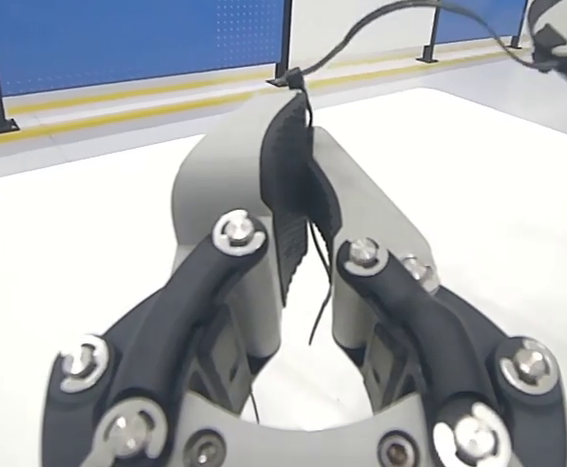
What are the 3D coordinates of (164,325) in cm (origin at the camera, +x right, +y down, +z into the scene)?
(-1.9, 1.5, 8.0)

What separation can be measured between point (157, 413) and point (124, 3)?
7.476 feet

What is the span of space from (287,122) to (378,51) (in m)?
3.38

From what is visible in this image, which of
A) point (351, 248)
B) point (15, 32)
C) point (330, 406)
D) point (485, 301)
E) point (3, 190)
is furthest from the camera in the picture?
point (15, 32)

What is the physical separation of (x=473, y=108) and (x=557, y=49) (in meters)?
0.61

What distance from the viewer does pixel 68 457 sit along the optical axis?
0.233ft

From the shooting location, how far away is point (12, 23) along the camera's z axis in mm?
1736

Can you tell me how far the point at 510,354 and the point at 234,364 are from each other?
5.0 cm

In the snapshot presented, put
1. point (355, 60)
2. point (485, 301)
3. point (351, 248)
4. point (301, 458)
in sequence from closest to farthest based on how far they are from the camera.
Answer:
1. point (301, 458)
2. point (351, 248)
3. point (485, 301)
4. point (355, 60)

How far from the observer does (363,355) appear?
98 mm

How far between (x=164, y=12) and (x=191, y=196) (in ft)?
7.58

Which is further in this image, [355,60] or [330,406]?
[355,60]

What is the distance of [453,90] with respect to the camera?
2.88 meters

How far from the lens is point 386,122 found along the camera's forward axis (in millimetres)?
609

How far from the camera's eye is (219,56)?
7.837ft

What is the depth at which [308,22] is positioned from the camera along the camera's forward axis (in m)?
2.64

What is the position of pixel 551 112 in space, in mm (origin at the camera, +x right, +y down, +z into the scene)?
(1561, -683, 2548)

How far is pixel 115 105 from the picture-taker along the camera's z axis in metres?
2.28

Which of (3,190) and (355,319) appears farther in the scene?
(3,190)

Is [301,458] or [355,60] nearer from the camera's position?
[301,458]

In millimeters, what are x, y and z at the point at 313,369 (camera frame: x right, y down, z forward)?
(18, 75, 280)

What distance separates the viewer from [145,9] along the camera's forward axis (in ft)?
6.64
